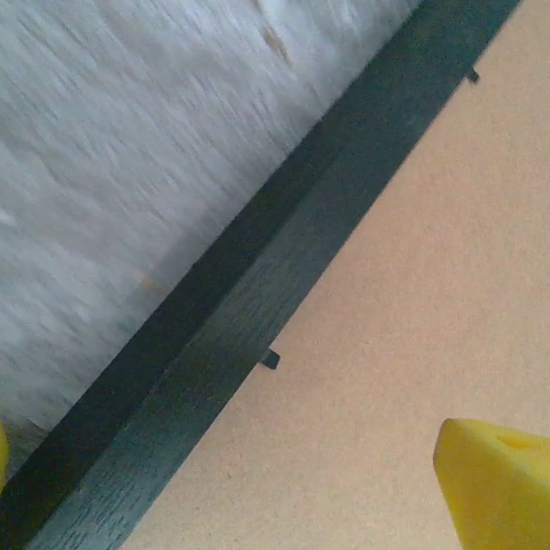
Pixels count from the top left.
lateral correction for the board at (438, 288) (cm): 8.7 right
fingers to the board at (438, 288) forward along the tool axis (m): 0.091
